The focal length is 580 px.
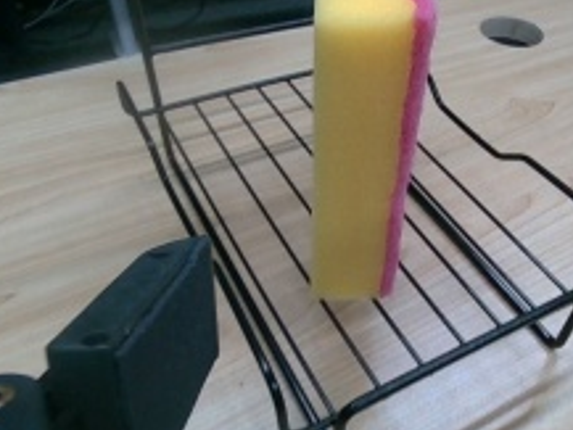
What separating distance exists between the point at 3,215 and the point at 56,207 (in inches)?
0.96

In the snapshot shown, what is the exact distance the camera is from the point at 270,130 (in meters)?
0.345

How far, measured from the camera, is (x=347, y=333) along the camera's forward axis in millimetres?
243

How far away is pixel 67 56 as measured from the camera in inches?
66.43

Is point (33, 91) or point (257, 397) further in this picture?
point (33, 91)

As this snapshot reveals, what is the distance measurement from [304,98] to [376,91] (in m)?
0.216

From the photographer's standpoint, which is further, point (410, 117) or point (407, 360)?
point (407, 360)

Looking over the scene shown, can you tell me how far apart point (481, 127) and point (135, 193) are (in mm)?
205

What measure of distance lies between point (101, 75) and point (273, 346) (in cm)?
24.2

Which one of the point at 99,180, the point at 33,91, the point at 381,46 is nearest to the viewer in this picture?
the point at 381,46

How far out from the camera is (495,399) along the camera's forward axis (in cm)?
21.6

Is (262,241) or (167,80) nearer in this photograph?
(262,241)

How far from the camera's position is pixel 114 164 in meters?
0.326

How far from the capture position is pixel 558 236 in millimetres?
279

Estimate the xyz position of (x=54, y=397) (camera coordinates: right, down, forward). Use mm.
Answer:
(-27, 21, 70)

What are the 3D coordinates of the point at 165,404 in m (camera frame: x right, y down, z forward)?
(-0.016, 0.026, 0.079)

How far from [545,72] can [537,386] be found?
0.840ft

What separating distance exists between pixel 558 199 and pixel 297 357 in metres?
0.171

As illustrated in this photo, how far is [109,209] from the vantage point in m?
0.300

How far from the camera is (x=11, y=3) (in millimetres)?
1378

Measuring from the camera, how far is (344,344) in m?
0.238

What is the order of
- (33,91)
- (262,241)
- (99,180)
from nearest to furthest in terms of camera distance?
1. (262,241)
2. (99,180)
3. (33,91)

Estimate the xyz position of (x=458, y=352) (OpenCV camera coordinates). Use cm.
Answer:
(5.6, 4.5, 18.0)
